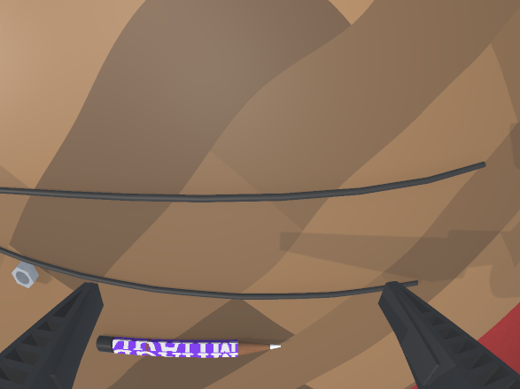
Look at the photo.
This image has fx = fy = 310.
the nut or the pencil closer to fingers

the pencil

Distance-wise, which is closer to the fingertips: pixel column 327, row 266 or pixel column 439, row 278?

pixel column 327, row 266

